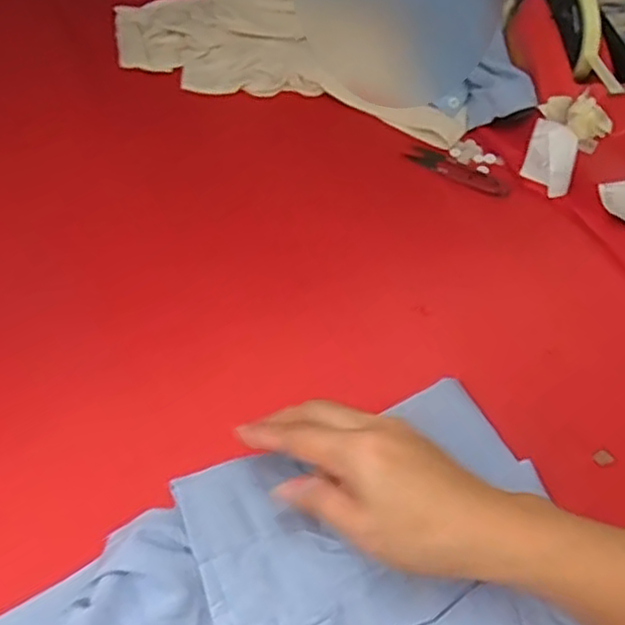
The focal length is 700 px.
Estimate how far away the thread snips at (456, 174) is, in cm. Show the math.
Edge pixels: (411, 150), (507, 193)
Real size: about 9.7 cm
Size in the image = sqrt((507 - 411)^2 + (193 - 150)^2) = 105 px
Depth = focal length * real size / size in the image = 700 * 9.7 / 105 = 64.7 cm
